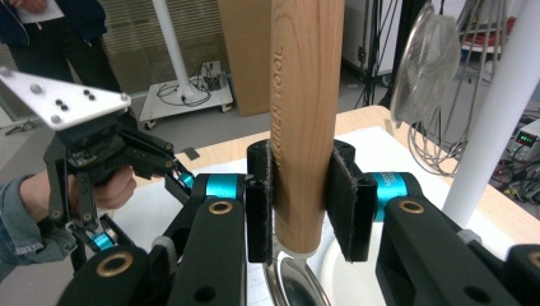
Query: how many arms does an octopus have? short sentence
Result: An octopus has eight arms.
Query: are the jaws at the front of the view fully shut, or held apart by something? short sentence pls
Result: They're held apart by the wooden handle gripped between them.
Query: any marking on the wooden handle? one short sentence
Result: Yes, there are letters running lengthwise along the wood.
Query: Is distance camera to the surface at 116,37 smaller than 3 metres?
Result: yes
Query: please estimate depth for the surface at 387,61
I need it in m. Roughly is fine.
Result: 1.89 metres
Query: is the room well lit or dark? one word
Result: Lit
